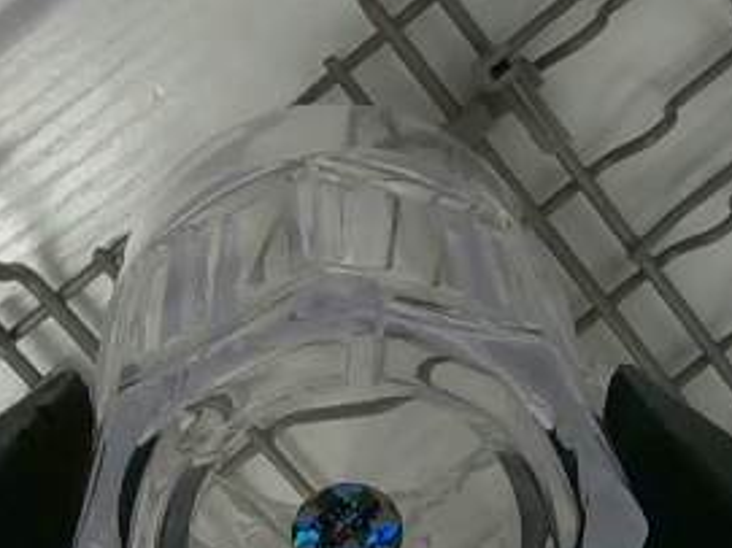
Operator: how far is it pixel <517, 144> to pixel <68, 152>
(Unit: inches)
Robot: 4.2in.
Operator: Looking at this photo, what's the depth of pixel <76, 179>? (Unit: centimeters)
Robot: 24.7cm.
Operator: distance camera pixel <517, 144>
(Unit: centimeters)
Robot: 25.7cm.
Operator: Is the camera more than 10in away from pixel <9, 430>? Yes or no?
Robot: No.
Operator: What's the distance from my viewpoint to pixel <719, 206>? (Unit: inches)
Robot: 10.5in.
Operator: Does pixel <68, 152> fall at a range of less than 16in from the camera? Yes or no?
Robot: Yes.
